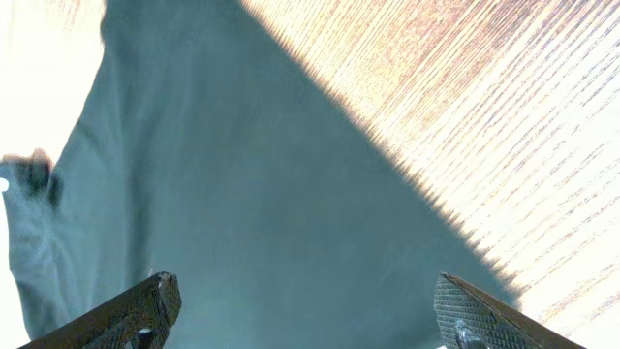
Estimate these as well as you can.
Tell the distance of the fingers tips to the fabric @ (x=220, y=184). Answer in millimetres. Leave out the unit.
Answer: 217
